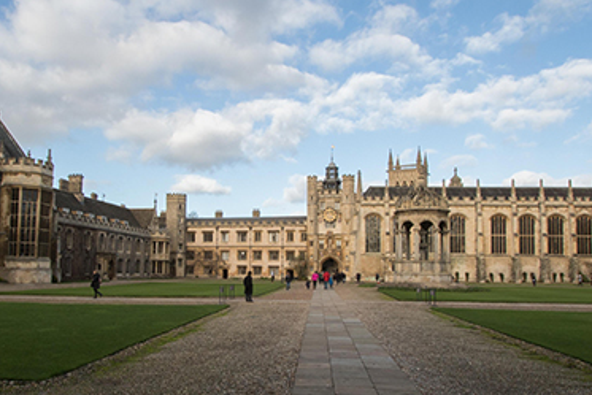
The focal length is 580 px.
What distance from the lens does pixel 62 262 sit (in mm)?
58690

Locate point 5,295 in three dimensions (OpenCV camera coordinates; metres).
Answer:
(-15.57, 5.29, 32.32)

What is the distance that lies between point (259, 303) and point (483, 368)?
18531mm

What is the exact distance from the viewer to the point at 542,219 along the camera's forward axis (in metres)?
76.4

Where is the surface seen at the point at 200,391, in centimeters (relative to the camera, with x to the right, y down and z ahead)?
(-148, 305, 932)

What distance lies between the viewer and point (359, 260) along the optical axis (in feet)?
248

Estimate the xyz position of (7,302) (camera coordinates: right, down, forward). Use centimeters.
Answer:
(-1300, 472, 2712)

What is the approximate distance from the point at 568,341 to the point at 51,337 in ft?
42.1

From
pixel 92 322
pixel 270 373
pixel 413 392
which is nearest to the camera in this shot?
pixel 413 392

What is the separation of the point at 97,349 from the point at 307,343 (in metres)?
4.85

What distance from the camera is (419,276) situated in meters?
43.5

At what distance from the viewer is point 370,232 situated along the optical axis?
76.7 metres

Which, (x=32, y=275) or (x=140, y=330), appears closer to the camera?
(x=140, y=330)

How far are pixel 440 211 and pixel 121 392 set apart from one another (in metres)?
34.5

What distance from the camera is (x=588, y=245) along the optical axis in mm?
76475

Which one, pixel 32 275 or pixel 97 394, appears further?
pixel 32 275

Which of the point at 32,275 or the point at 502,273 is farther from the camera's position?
the point at 502,273

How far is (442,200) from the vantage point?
4169 cm

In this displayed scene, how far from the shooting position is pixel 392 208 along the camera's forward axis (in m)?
75.4

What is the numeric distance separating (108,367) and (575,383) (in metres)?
8.64

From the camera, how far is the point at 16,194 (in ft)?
172

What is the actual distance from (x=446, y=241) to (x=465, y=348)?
28839 mm

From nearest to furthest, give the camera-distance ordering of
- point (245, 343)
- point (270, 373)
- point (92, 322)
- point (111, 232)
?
point (270, 373) < point (245, 343) < point (92, 322) < point (111, 232)
